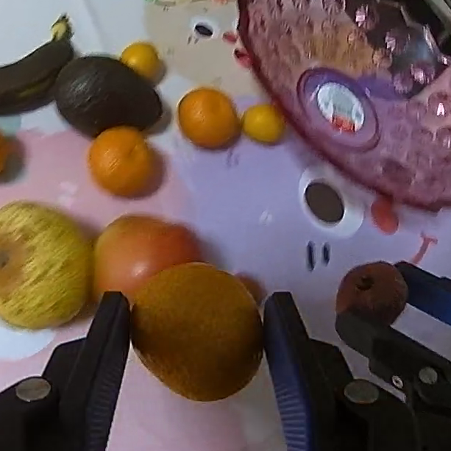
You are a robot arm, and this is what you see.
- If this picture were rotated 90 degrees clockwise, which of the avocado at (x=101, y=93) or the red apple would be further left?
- the red apple
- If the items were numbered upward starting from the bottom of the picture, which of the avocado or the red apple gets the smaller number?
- the red apple
